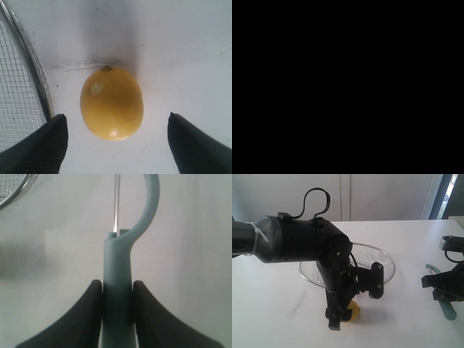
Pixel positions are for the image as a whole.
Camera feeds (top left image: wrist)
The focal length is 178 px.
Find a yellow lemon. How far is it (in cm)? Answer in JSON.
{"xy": [111, 103], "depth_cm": 13.1}
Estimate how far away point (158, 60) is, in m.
0.169
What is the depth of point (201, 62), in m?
0.163
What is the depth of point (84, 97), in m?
0.143
